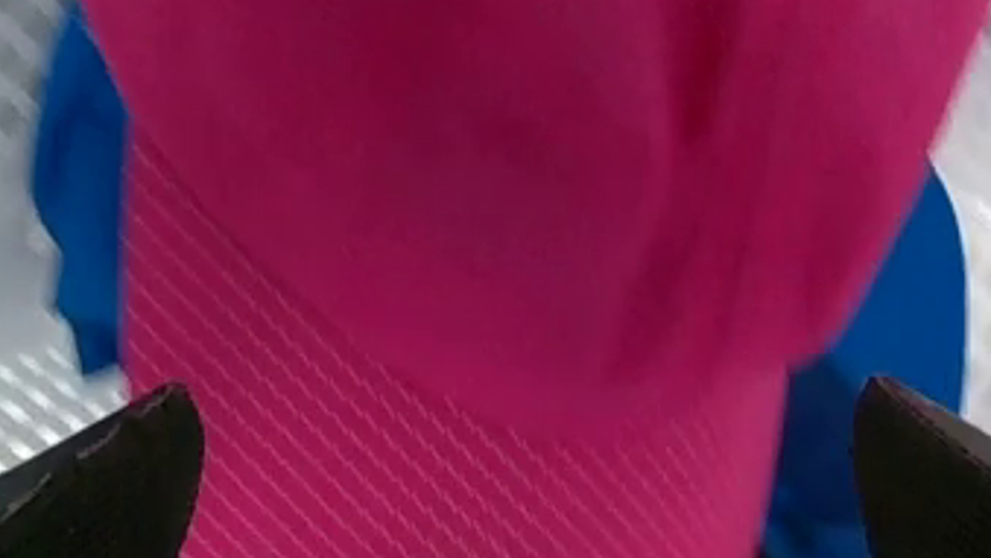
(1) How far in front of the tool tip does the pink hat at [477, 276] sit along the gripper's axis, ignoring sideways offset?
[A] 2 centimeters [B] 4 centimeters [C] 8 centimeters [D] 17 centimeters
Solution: [B] 4 centimeters
